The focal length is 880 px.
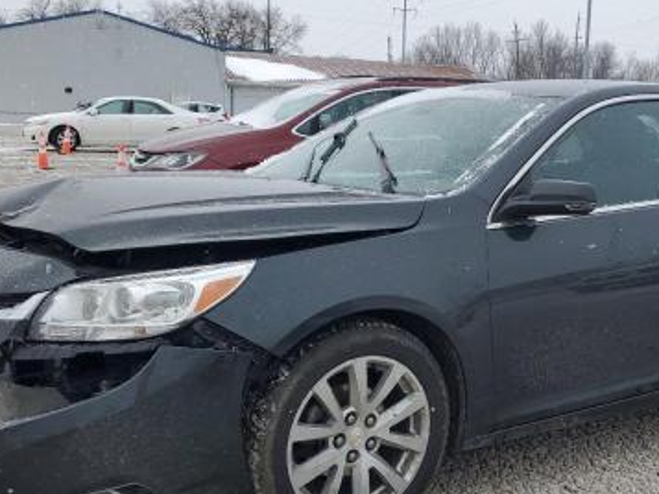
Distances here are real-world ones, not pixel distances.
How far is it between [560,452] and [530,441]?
0.60 feet

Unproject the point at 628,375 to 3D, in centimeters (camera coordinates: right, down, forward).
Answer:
(118, 51, 335)

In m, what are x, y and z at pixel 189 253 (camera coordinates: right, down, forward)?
(-0.41, 0.02, 2.68)

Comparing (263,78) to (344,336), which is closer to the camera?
(344,336)

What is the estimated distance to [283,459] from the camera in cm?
267

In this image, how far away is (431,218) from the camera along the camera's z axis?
2.98 metres

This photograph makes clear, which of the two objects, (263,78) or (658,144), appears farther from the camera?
(263,78)

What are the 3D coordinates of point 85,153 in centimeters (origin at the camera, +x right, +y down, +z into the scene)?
(-629, -241, 2391)

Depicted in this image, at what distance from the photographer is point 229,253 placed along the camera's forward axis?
2704 millimetres

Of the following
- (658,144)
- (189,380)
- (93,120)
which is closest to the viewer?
(189,380)

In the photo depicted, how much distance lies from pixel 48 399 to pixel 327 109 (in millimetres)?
7348

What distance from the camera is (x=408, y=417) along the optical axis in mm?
2878

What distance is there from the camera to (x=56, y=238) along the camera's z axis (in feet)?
9.02

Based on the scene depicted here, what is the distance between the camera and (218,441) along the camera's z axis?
2593 mm

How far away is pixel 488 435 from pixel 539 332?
0.42 meters

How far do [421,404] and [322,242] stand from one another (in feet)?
2.07

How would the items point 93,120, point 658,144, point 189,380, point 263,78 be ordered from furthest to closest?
point 263,78, point 93,120, point 658,144, point 189,380

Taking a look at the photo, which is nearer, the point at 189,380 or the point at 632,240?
the point at 189,380

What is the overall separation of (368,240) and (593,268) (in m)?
0.92

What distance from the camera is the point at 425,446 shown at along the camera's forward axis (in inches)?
114

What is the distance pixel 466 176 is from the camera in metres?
3.19

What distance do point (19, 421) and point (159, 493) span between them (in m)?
0.43

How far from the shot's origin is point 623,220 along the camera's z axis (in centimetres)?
332
